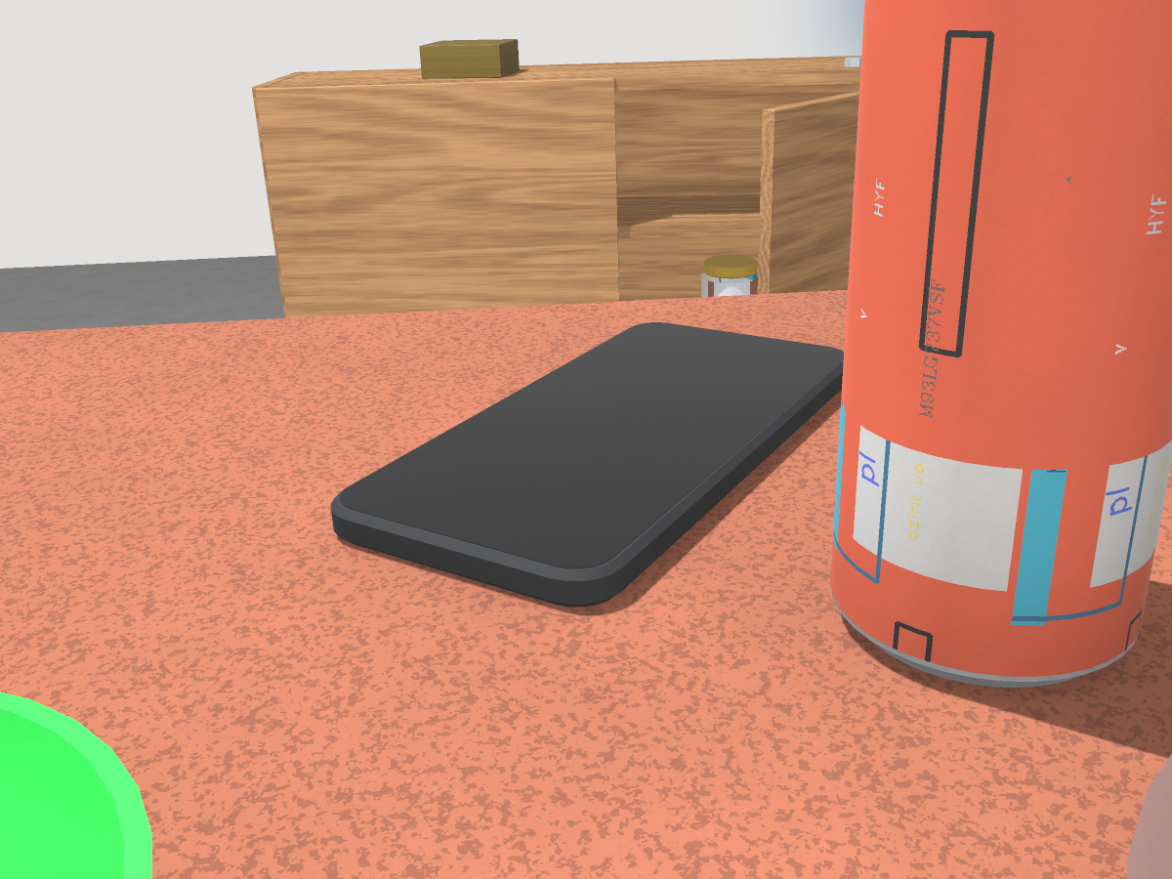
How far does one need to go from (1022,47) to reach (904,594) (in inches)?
3.35

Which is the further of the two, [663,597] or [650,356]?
[650,356]

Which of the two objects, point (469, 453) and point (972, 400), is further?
point (469, 453)

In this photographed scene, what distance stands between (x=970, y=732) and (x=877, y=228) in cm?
7.9

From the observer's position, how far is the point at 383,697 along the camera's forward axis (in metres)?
0.191

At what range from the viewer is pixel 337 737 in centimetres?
18.2

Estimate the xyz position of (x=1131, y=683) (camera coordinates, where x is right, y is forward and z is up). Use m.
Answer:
(0.090, 0.188, -0.040)

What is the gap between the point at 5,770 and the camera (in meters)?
0.152

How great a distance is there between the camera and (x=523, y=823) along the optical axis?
6.39 inches

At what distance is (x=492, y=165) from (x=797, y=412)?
1180 millimetres

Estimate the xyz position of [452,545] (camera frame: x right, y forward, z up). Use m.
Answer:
(-0.026, 0.224, -0.021)

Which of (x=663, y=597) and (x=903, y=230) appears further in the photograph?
(x=663, y=597)

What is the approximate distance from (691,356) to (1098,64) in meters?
0.180

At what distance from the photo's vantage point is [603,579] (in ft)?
0.698

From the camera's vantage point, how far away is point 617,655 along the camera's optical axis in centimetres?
20.0

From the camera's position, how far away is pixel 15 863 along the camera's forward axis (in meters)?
0.144

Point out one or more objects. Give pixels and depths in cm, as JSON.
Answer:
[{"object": "phone", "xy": [593, 462], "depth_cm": 25.6}]

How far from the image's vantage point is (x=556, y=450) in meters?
0.263
